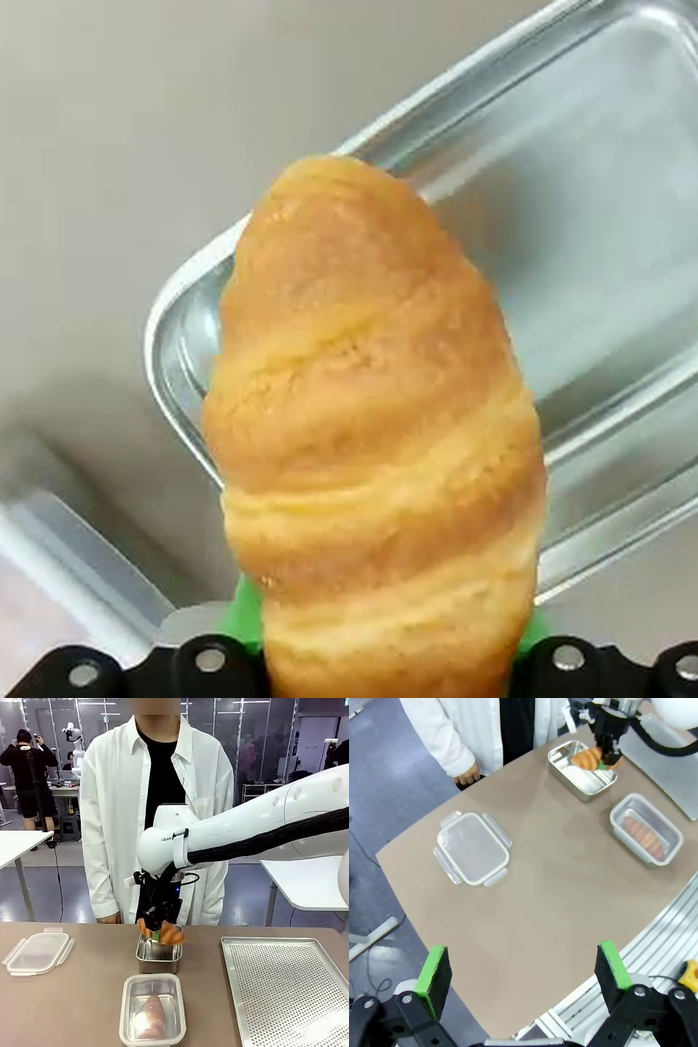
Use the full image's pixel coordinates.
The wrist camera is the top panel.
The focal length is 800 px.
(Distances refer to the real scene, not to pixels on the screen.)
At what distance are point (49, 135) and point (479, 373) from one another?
19.2cm

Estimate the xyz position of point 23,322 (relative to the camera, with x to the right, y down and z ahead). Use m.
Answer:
(-0.114, -0.009, 0.264)

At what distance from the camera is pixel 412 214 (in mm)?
106

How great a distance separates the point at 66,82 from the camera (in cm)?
23.4

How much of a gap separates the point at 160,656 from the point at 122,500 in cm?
18.3

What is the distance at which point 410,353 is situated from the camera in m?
0.100

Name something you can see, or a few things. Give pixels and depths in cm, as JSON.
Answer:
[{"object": "croissant", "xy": [375, 479], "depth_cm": 10.0}]

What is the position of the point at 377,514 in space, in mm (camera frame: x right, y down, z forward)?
(4, 21, 99)

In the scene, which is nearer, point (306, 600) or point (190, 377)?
point (306, 600)

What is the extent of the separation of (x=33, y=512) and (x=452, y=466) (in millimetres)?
171

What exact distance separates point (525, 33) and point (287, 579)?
0.128 metres

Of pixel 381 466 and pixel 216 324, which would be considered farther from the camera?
pixel 216 324

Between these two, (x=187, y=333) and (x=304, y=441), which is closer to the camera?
(x=304, y=441)

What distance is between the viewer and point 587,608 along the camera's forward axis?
274mm

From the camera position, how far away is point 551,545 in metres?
0.220

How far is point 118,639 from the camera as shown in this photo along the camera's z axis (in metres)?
0.225

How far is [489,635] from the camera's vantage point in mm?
103

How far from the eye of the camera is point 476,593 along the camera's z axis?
0.101m
